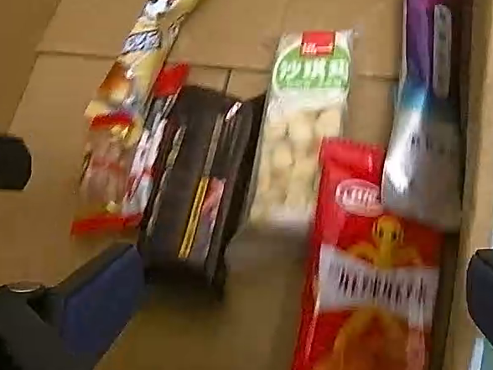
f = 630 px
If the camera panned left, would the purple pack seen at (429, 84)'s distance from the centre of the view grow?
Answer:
yes
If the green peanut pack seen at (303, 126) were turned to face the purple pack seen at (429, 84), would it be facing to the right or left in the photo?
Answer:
right
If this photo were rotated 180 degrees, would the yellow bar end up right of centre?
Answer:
yes
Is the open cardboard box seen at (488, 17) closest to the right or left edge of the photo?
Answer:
right
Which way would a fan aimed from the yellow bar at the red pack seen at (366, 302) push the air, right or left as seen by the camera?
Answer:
right
